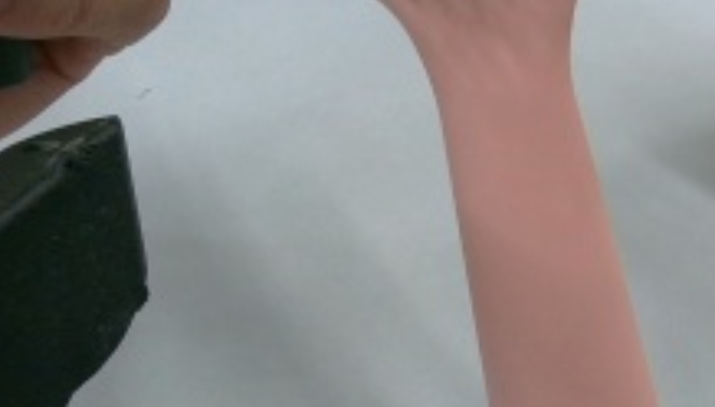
Input: Please report how much more distance separates the camera from the spot at pixel x=267, y=172 than from the spot at pixel x=647, y=339. Answer in cm.
Output: Compared with the spot at pixel x=647, y=339, the spot at pixel x=267, y=172 is farther from the lens by 9.8 centimetres.
Input: How big is the depth gap between the spot at pixel x=198, y=195 and the spot at pixel x=706, y=283 (cm)?
Output: The depth gap between the spot at pixel x=706, y=283 and the farther spot at pixel x=198, y=195 is 8.7 centimetres.
Input: What's the distance between the handle @ x=549, y=303 and the spot at pixel x=86, y=152 (cm)?
Output: Measured in 3D, the distance from the handle @ x=549, y=303 to the spot at pixel x=86, y=152 is 6.9 centimetres.
Input: From where the camera stands, is the handle @ x=549, y=303 or the spot at pixel x=86, y=152 closer?
Output: Comparing the handle @ x=549, y=303 and the spot at pixel x=86, y=152, the smaller distance from the camera belongs to the spot at pixel x=86, y=152.
Input: Estimate how far from the lens the spot at pixel x=90, y=14 is. Answer in cm.
Output: The depth of the spot at pixel x=90, y=14 is 16.6 centimetres.
Input: Where along the depth axis is the spot at pixel x=618, y=201, counting from the camera (cm)?
Output: The distance between the lens and the spot at pixel x=618, y=201 is 23.7 centimetres.
